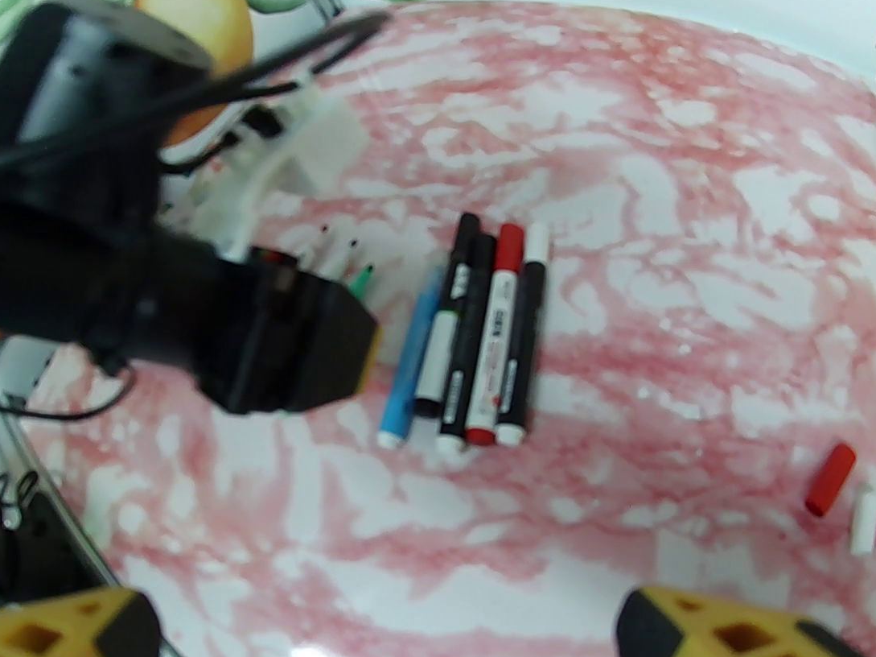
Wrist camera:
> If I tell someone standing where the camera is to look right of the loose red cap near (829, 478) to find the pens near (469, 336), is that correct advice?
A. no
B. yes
A. no
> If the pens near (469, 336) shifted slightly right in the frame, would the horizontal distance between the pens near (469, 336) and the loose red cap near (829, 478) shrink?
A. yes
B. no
A. yes
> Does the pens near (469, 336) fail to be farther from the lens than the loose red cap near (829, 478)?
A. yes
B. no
B. no
